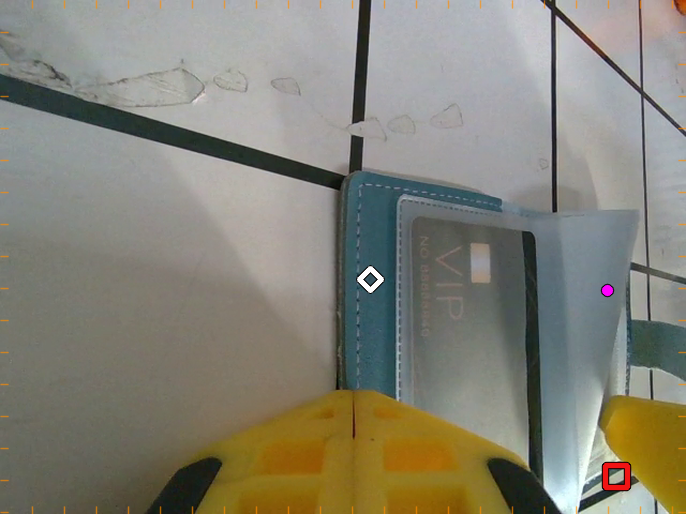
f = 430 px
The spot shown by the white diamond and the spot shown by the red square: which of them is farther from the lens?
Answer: The spot shown by the red square.
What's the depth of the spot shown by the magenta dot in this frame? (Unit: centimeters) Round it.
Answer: 15 cm.
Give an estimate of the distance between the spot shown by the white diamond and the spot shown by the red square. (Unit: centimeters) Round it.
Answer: 17 cm.
